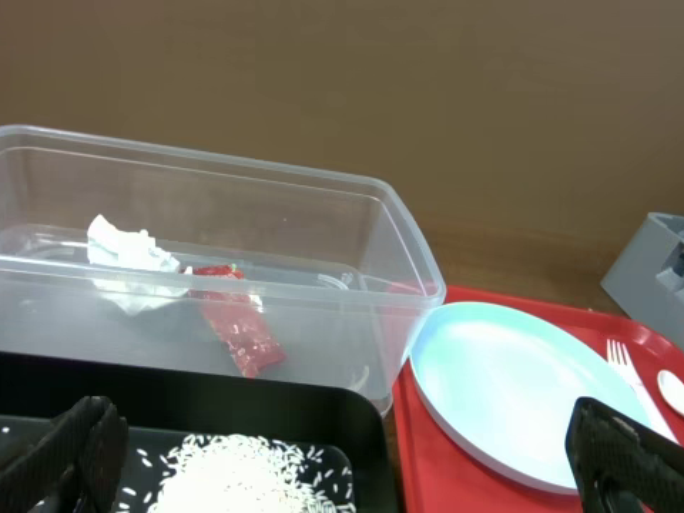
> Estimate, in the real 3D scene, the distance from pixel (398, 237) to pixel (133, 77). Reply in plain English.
In the real scene, pixel (398, 237) and pixel (133, 77) are separated by 15.0 inches, point to point.
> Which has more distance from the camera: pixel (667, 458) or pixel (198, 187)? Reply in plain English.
Checking pixel (198, 187) against pixel (667, 458), the farther from the camera turns out to be pixel (198, 187).
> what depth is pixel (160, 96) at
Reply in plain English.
The scene depth at pixel (160, 96) is 21.2 inches.
